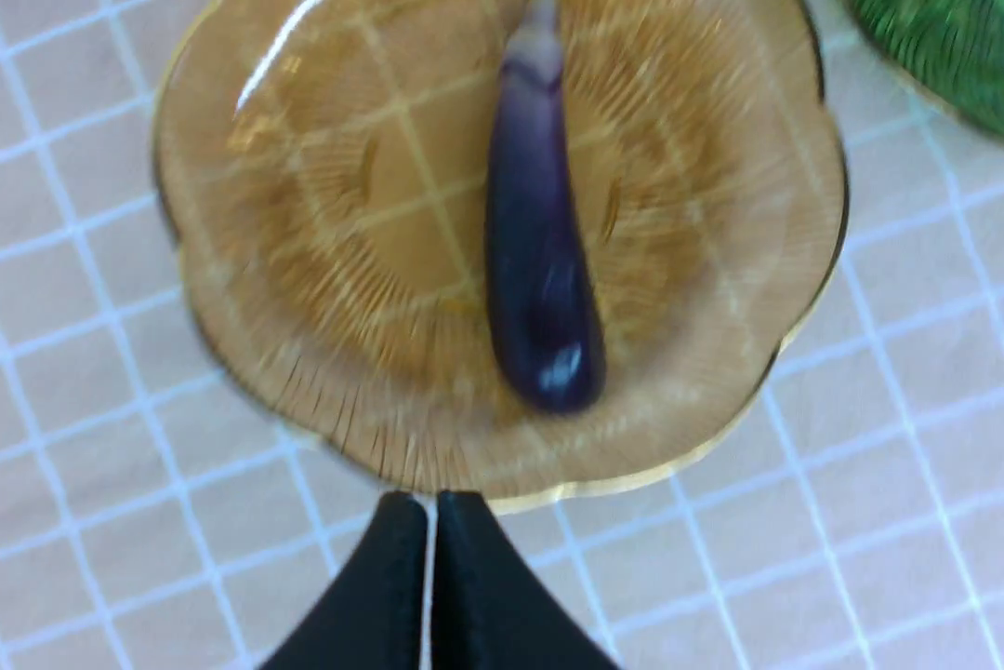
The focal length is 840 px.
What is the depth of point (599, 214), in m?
0.339
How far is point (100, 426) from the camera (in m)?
0.347
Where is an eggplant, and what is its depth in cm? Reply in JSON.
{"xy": [538, 270], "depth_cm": 30.1}
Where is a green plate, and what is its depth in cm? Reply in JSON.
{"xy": [939, 46], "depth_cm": 33.1}
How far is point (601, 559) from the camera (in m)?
0.342
